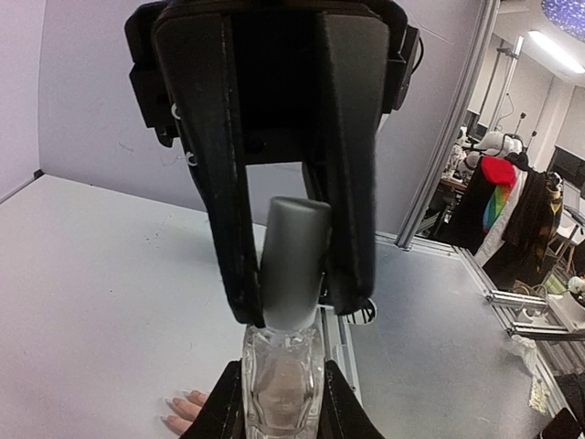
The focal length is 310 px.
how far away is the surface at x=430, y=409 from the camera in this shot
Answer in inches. 14.5
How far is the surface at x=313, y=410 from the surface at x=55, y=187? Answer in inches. 33.4
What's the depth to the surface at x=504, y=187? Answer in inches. 44.1
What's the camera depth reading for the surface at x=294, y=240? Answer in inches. 2.7
